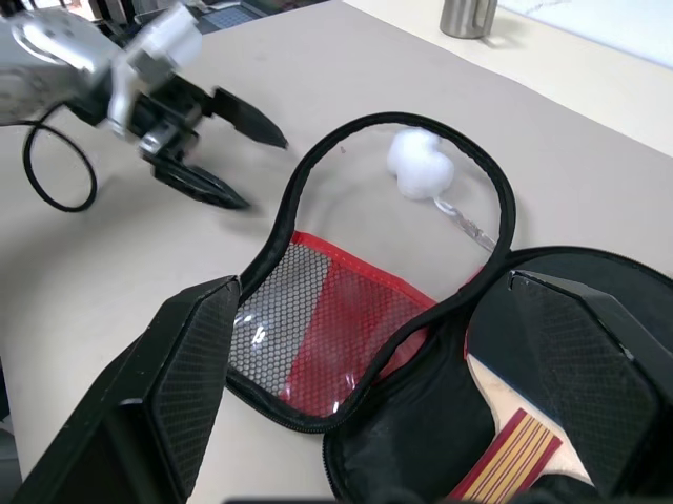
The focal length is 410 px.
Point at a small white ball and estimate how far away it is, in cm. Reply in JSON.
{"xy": [421, 162], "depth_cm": 34.3}
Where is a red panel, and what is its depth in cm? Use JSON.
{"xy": [347, 316], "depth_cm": 28.2}
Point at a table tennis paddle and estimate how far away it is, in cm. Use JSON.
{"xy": [515, 446], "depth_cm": 22.7}
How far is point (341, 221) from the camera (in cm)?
34.7
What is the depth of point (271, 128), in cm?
35.9
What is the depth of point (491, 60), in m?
0.561
